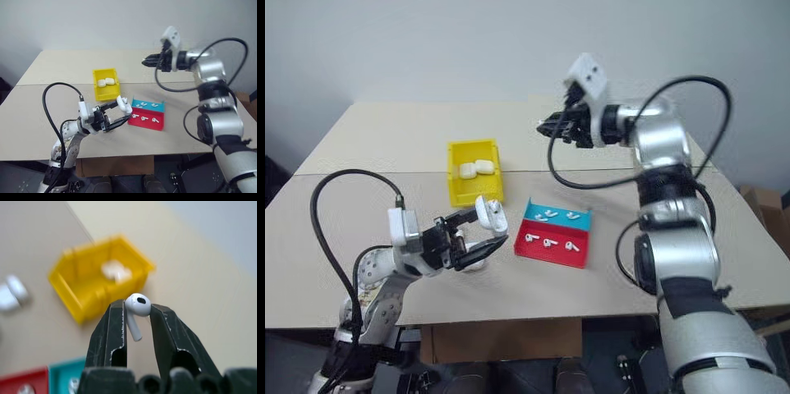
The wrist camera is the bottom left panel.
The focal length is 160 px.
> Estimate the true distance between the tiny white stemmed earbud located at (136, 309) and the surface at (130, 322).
roughly 0.4 in
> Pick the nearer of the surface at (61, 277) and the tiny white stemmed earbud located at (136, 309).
the tiny white stemmed earbud located at (136, 309)
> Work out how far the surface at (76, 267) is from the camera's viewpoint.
roughly 12.2 in
